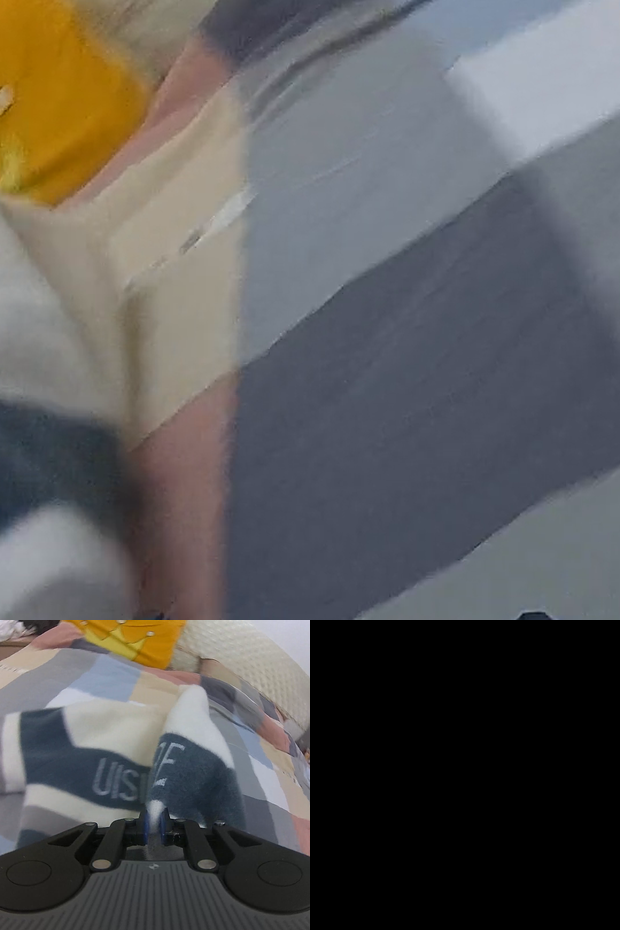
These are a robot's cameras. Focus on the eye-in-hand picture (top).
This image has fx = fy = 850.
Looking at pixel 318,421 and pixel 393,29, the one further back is pixel 393,29.
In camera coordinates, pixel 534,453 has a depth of 25 cm.
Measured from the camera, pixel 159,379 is 45 cm away.
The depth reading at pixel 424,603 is 22 cm.
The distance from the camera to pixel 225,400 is 39 cm.
